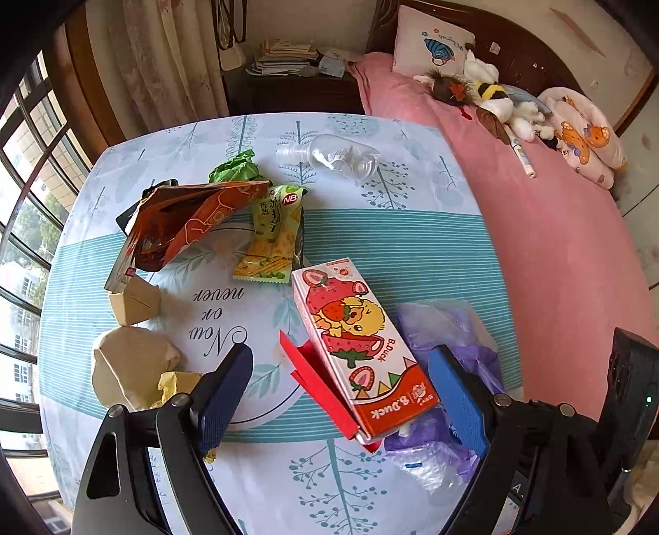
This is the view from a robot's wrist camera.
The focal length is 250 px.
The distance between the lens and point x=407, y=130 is 351 millimetres.
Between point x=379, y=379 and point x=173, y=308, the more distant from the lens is point x=173, y=308.
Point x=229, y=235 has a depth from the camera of 241 millimetres.
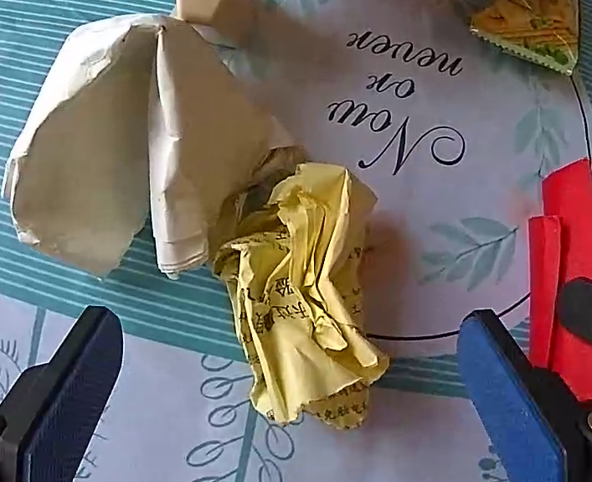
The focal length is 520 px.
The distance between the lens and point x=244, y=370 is 173 millimetres.
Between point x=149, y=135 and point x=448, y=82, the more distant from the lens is point x=448, y=82.
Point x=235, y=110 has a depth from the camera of 154 millimetres.
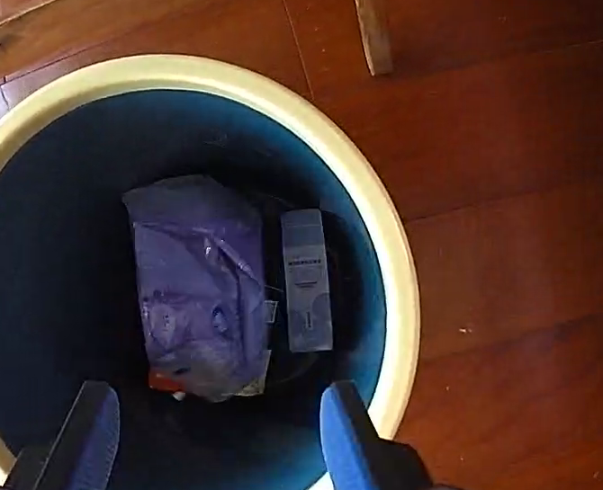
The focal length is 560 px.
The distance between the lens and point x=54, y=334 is 325 millimetres.
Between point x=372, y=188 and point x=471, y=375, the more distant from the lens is point x=471, y=375.
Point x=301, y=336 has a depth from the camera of 421 millimetres.
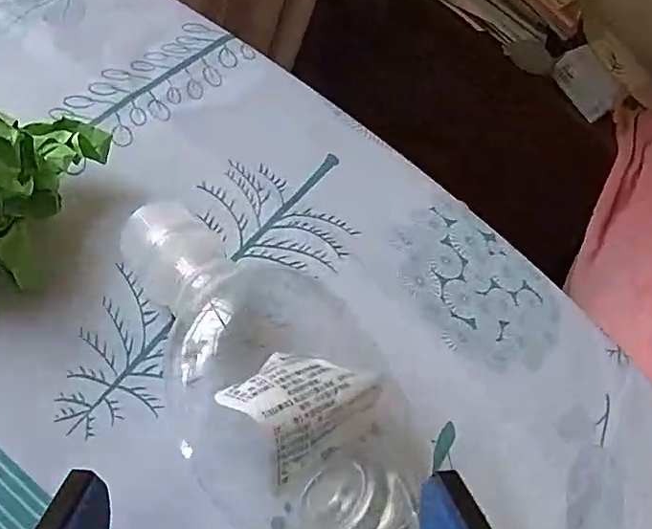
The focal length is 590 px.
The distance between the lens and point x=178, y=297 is 176 millimetres.
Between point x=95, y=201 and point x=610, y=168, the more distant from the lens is point x=610, y=168.
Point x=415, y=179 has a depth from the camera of 274 millimetres.
